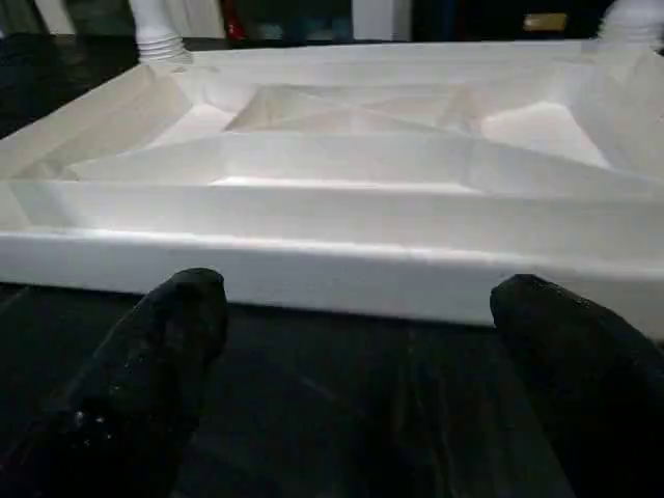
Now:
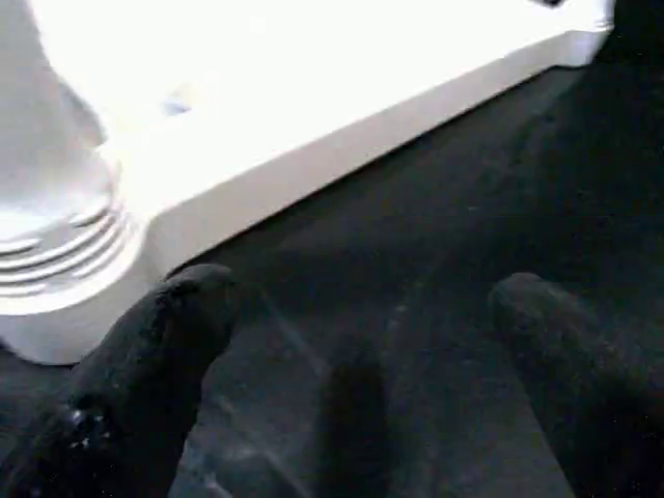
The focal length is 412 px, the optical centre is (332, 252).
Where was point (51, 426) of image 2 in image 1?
on the gripper
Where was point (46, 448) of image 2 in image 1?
on the gripper
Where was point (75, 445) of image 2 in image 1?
on the gripper
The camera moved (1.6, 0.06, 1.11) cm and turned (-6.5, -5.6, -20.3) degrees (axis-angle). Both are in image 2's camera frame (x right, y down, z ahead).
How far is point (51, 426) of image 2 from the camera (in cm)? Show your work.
Match in image 1: it moves with the camera, so can't triangulate
Depth: about 5.4 cm
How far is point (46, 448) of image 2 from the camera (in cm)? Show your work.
Match in image 1: it moves with the camera, so can't triangulate
Depth: about 5.1 cm
